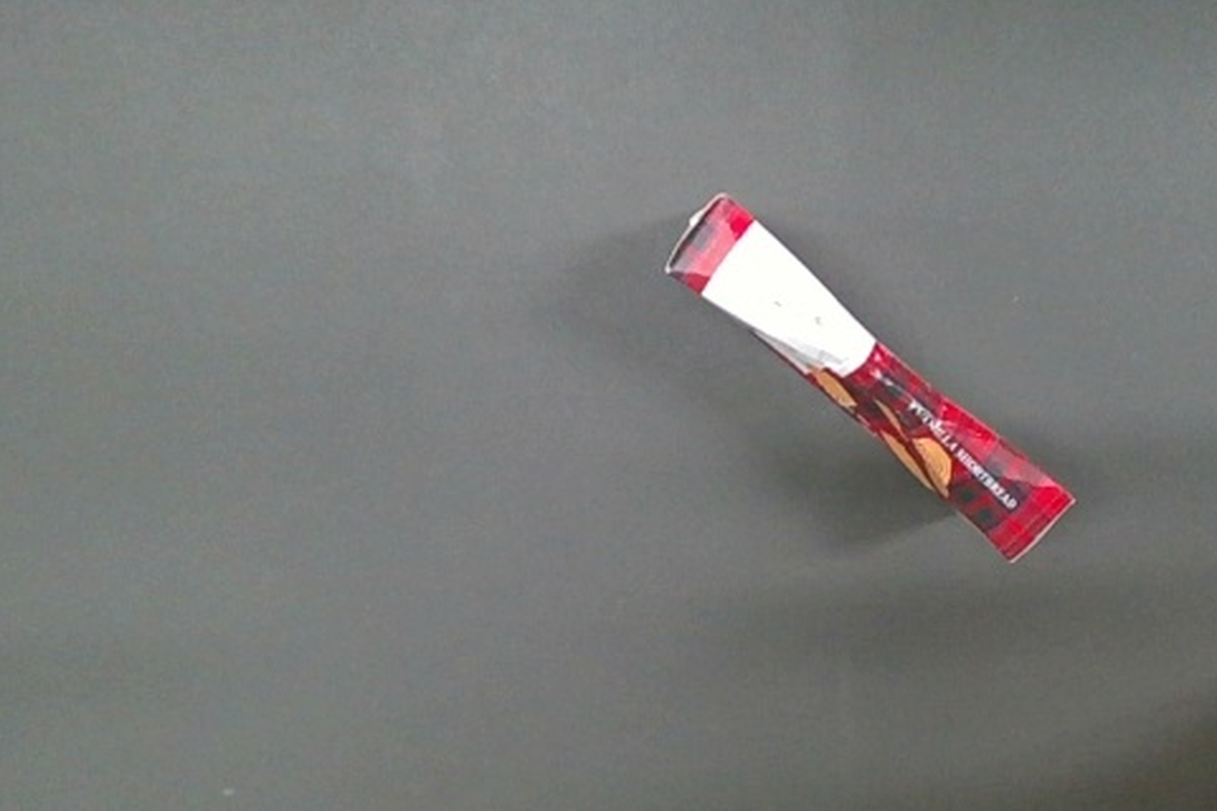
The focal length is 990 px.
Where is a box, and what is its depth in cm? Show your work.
Position in the image: (870, 378)
Edge pixels: (688, 225), (1048, 530)
Size in the image = √((1048 − 688)² + (530 − 225)²) = 472 px
Physical size ≈ 21.1 cm
Depth = focal length × physical size ÷ size in the image = 990 × 21.1 ÷ 472 = 44.3 cm
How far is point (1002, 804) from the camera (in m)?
0.612
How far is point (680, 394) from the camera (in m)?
0.536
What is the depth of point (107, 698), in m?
0.589
